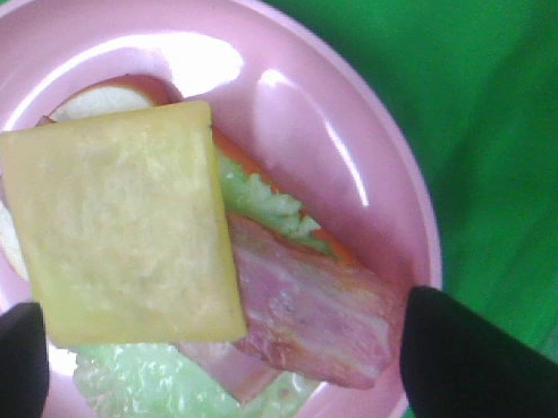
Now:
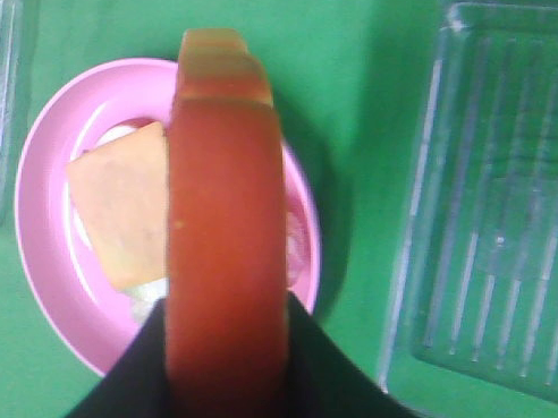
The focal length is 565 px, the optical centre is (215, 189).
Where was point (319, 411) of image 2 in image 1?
on the gripper
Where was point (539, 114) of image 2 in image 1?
out of view
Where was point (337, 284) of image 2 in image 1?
hidden
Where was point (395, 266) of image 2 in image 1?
hidden
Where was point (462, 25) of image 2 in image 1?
out of view
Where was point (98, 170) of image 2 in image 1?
[66, 159]
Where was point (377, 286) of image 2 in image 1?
hidden
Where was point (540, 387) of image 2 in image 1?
out of view
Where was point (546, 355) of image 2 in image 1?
out of view
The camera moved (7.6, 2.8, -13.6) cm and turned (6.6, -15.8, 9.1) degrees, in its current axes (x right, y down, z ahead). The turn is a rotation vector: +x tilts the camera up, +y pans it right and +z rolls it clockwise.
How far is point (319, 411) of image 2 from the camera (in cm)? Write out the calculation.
Same point in image 1: it moves with the camera, so can't triangulate
Estimated depth ≈ 7.5 cm
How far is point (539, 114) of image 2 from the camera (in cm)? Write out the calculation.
Same point in image 1: out of view, so can't triangulate
Estimated depth ≈ 26.9 cm
